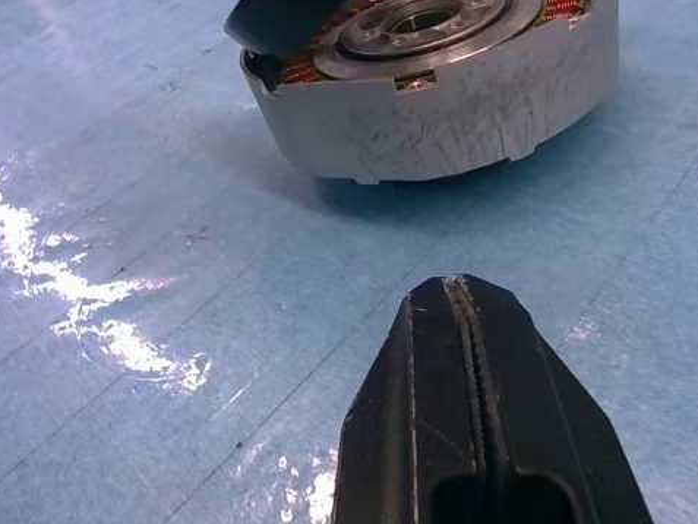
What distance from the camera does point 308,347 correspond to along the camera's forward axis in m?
0.13

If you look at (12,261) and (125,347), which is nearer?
(125,347)

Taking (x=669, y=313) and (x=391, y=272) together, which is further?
(x=391, y=272)

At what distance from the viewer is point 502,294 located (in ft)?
0.29

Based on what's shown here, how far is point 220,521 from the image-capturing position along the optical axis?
105mm

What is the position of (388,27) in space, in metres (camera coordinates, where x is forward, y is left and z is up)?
(0.149, -0.010, 0.062)

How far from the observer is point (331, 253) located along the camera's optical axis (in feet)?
0.47

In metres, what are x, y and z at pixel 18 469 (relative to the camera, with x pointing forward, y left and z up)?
(0.124, 0.067, -0.042)

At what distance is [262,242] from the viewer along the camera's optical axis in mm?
153

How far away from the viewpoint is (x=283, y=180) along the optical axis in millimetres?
170

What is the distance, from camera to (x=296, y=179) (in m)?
0.17

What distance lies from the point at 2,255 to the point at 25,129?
3.18 inches

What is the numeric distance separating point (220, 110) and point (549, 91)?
0.12 metres

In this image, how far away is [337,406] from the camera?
0.377 feet

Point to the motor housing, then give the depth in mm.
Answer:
[439, 122], 124 mm

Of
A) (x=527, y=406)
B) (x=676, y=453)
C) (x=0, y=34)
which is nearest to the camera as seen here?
(x=527, y=406)

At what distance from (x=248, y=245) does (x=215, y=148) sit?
0.170ft
